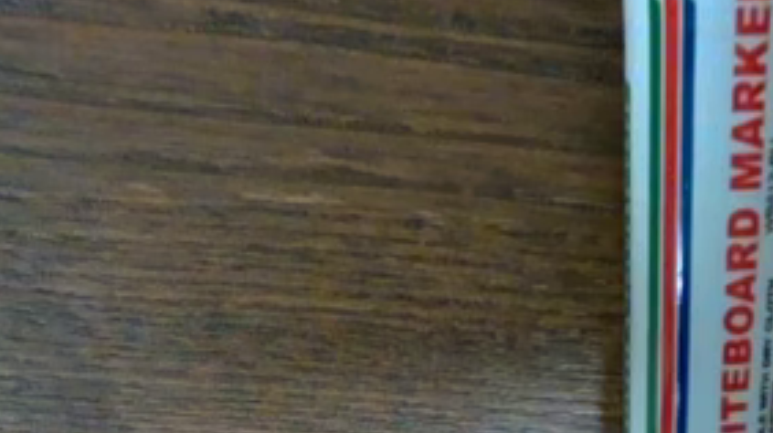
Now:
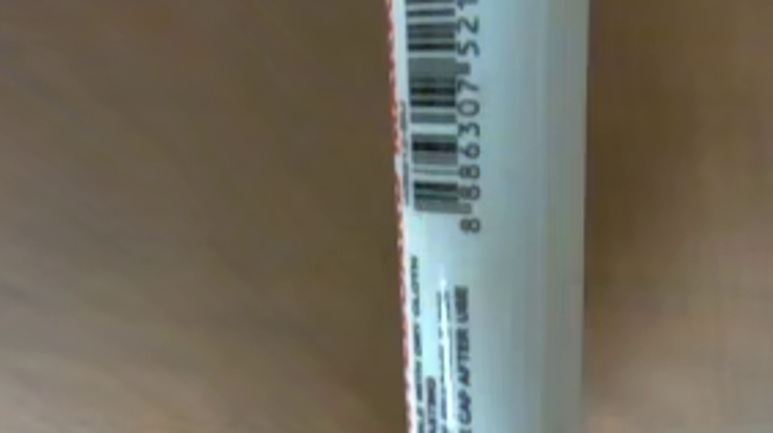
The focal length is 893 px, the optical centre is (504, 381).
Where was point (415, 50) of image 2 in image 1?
moved
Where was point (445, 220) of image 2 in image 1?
moved
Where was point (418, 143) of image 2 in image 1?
moved
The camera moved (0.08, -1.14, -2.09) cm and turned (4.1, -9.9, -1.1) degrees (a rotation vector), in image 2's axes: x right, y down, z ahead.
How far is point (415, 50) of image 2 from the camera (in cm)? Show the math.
Match in image 1: it moved, so can't triangulate
Estimated depth ≈ 6.6 cm
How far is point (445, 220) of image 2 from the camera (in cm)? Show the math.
Match in image 1: it moved, so can't triangulate
Estimated depth ≈ 6.8 cm
